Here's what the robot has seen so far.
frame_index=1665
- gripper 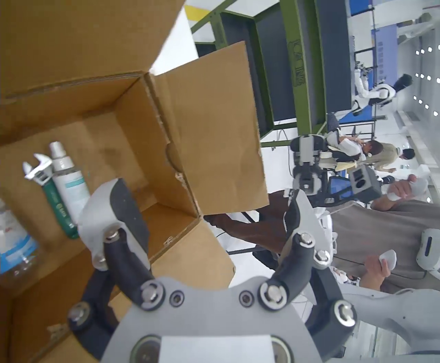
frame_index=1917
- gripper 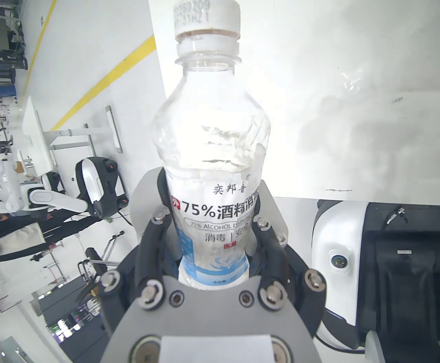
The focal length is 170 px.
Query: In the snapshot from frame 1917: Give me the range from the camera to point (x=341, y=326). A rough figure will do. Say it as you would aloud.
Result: fifty-nine centimetres
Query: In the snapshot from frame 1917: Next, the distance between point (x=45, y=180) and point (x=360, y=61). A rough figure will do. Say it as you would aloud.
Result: four hundred thirty-two centimetres
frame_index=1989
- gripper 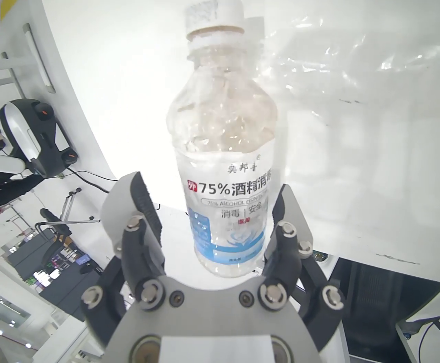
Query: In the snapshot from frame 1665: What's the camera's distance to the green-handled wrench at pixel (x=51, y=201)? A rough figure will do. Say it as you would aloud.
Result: twenty-five centimetres
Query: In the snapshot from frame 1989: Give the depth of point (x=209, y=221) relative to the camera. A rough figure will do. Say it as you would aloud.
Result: nine centimetres
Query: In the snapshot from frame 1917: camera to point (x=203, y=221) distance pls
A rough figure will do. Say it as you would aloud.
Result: nine centimetres
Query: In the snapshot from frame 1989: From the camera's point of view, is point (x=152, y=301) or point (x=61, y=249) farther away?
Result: point (x=61, y=249)
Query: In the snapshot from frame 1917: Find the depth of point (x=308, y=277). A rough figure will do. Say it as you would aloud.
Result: seven centimetres
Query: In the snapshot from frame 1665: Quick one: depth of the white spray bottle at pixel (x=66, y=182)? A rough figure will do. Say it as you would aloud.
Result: twenty-five centimetres
